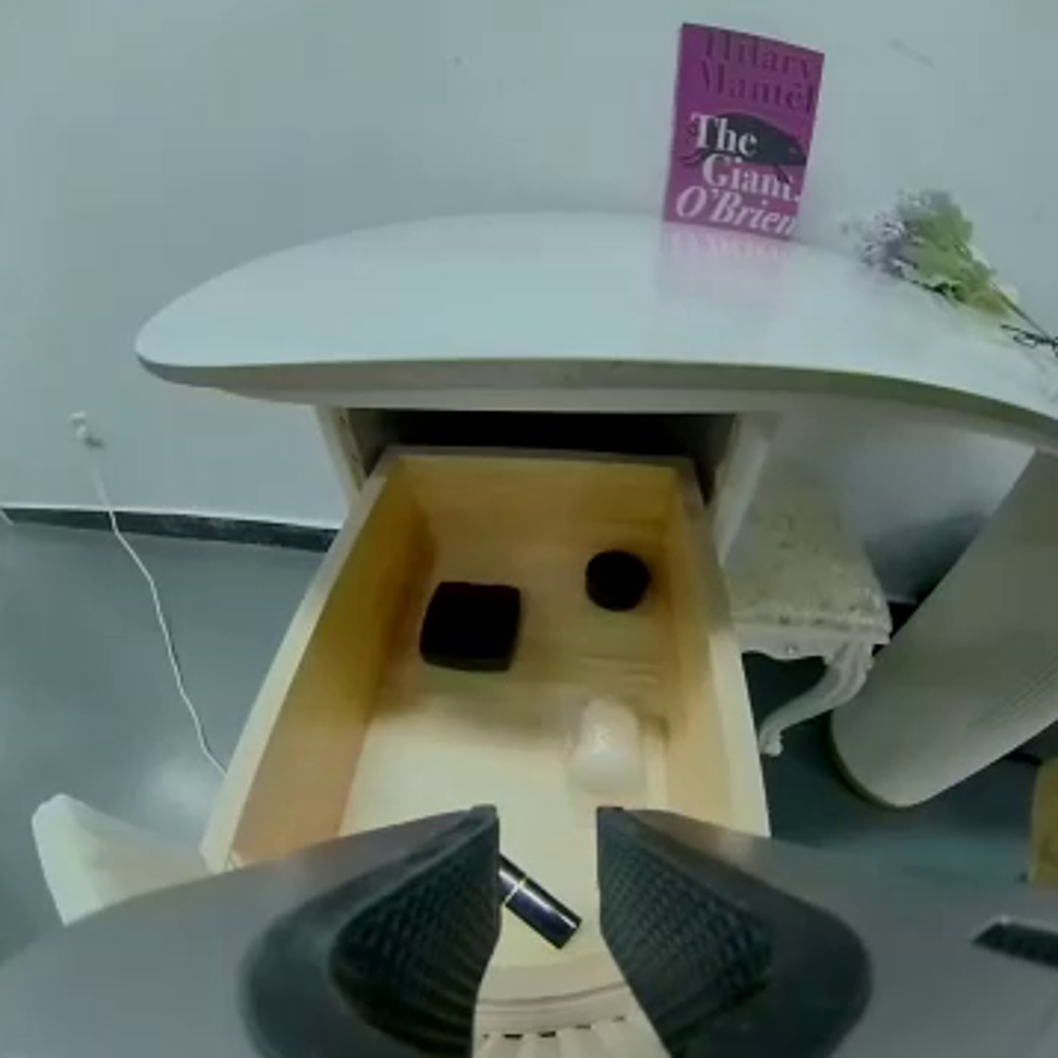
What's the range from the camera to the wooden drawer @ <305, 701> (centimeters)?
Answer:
20 cm
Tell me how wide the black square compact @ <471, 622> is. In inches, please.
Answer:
3 in
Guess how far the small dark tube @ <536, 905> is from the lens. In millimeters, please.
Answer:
205 mm
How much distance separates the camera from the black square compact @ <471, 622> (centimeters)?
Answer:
31 cm
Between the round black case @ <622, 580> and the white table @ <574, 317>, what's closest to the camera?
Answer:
the white table
